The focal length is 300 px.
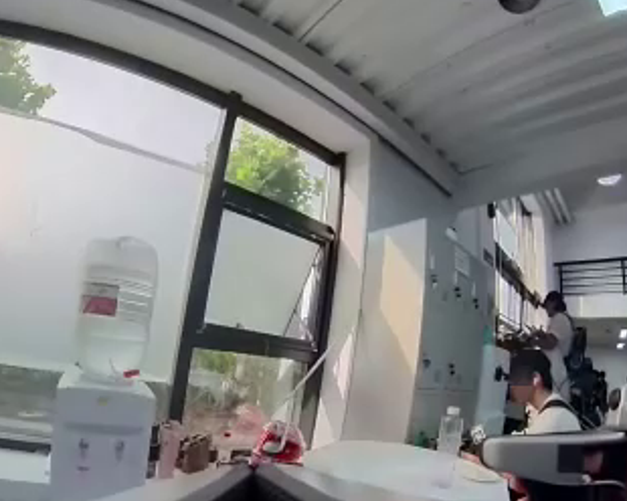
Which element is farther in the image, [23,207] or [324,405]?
[324,405]

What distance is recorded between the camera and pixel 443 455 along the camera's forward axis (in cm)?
73.9

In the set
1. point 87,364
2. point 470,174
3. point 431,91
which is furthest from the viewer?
point 470,174

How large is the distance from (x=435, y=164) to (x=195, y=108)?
1.97 m

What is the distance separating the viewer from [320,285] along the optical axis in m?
2.06

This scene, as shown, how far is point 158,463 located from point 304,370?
1.12m

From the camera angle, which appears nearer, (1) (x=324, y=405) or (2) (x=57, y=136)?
(2) (x=57, y=136)

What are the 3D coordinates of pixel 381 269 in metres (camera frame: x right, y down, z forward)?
(0.396, 0.105, 1.808)

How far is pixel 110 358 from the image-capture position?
28.96 inches

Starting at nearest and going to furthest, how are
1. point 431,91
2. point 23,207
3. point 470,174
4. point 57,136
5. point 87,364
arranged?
1. point 87,364
2. point 23,207
3. point 57,136
4. point 431,91
5. point 470,174

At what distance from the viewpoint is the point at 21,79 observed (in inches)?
43.80

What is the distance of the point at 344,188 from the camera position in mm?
2298

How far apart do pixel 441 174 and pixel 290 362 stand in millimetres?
2093

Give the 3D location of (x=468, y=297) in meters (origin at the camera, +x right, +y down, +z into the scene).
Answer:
(0.973, 0.264, 1.858)

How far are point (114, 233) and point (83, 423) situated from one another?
97.5 centimetres

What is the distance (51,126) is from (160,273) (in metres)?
0.97

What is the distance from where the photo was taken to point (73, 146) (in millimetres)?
1254

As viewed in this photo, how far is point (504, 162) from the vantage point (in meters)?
2.69

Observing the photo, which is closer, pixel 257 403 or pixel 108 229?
pixel 108 229

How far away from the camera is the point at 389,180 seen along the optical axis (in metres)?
2.31

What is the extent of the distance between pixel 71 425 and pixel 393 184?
2358mm

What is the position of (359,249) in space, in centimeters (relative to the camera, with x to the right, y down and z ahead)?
(29.0, -1.0, 199.2)

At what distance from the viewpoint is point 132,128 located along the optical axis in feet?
4.85
